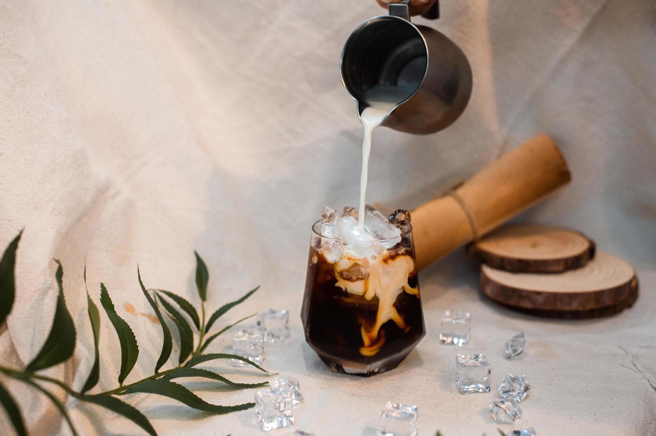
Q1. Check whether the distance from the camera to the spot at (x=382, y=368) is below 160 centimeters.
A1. yes

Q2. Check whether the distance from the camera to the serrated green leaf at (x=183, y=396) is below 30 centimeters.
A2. no

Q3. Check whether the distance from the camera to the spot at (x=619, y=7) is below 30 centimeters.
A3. no

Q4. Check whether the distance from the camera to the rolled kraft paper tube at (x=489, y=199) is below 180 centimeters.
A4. yes

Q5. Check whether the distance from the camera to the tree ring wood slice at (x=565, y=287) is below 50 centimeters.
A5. no

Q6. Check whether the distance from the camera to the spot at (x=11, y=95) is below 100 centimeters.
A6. yes

